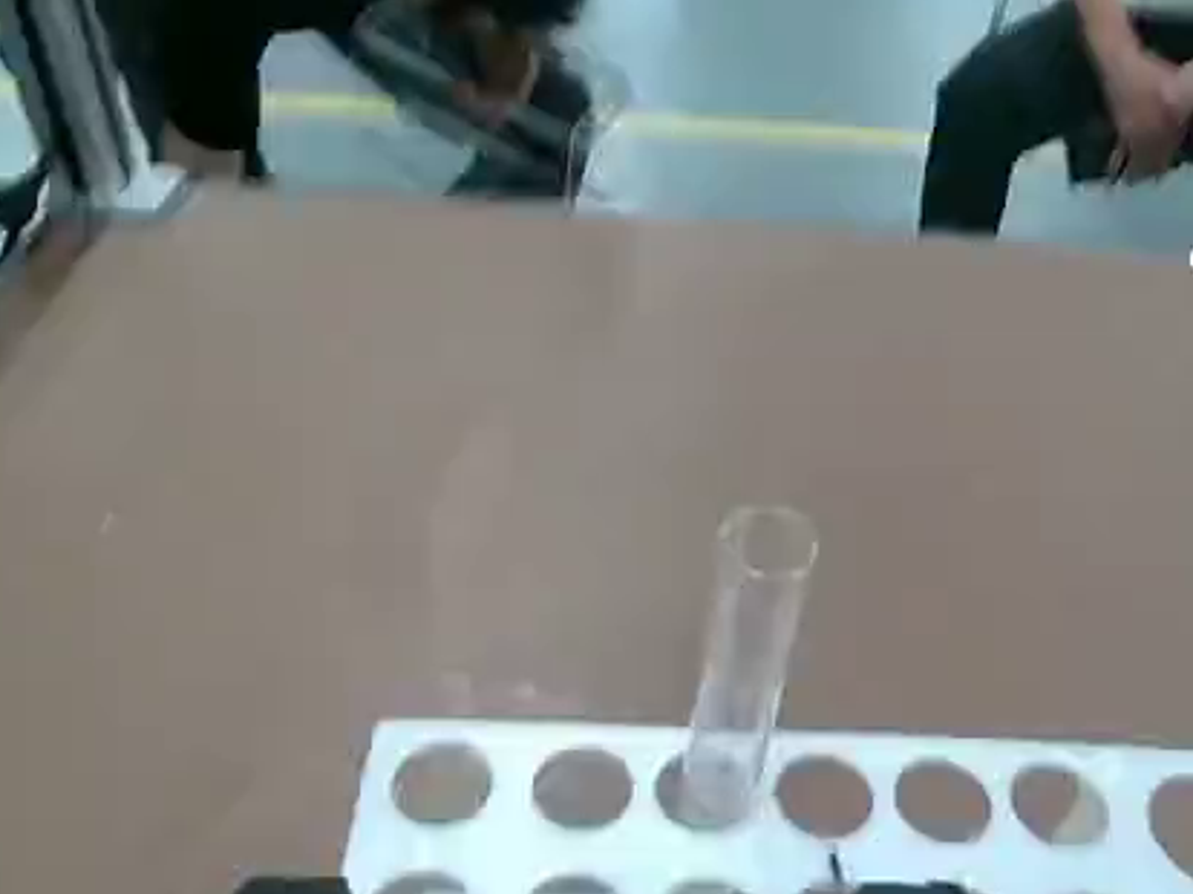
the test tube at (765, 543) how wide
0.015 metres
